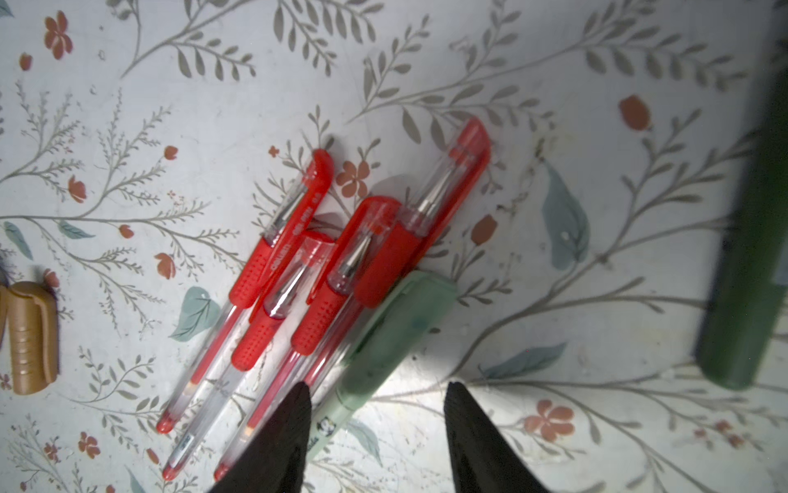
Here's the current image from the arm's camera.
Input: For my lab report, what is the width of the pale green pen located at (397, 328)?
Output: Looks like 17 mm.
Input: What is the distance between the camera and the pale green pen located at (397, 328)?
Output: Somewhere near 95 mm.
